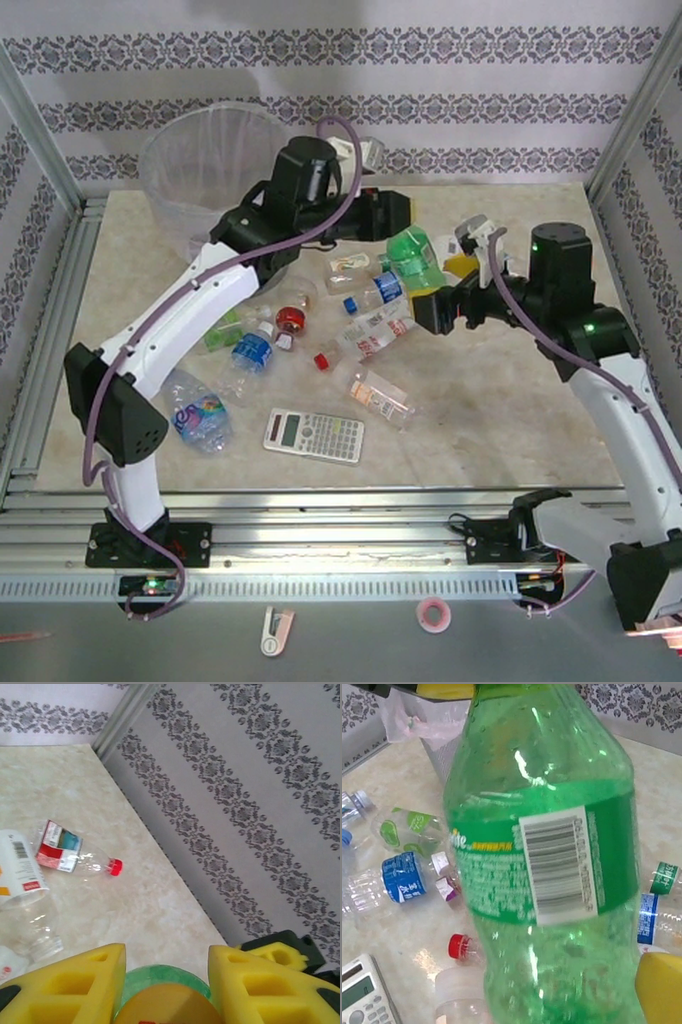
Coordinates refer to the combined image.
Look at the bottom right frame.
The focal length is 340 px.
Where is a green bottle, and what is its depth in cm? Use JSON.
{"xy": [537, 804], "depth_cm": 8.8}
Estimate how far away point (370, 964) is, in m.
0.43
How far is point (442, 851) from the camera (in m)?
0.49
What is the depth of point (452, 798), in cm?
10.1
